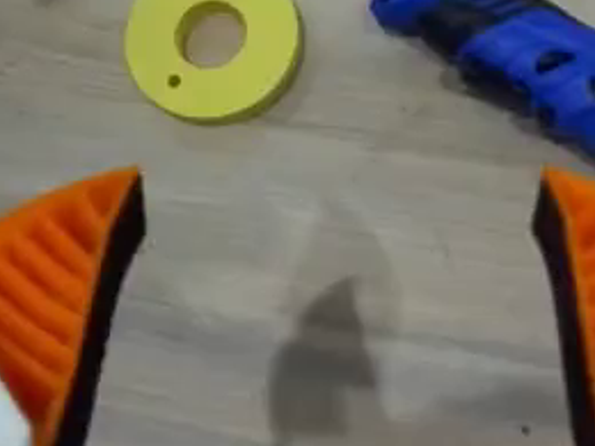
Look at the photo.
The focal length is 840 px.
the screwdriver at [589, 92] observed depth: 36.4cm.
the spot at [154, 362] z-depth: 41.1cm.
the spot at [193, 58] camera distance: 43.2cm.
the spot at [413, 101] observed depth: 41.8cm.
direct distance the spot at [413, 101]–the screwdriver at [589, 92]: 8.9cm.
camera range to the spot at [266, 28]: 41.7cm.
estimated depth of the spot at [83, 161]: 43.3cm.
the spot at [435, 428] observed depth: 39.0cm.
